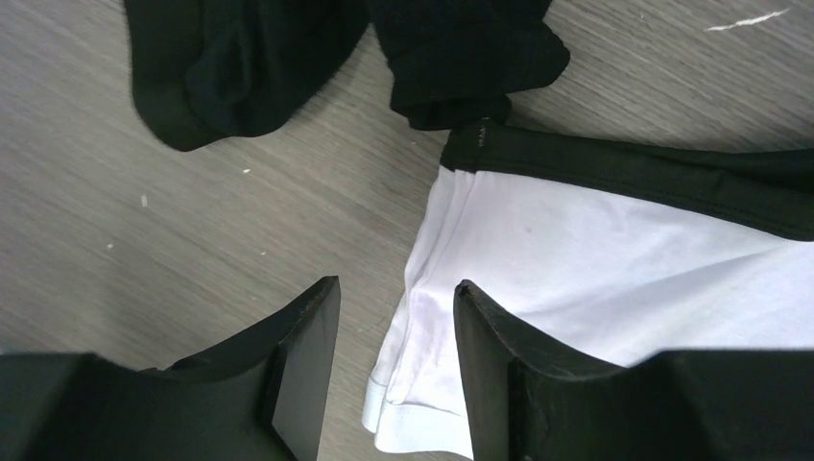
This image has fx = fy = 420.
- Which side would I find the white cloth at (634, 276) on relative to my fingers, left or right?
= right
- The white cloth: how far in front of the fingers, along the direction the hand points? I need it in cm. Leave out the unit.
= 2.0
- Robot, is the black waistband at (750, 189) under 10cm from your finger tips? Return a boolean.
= False
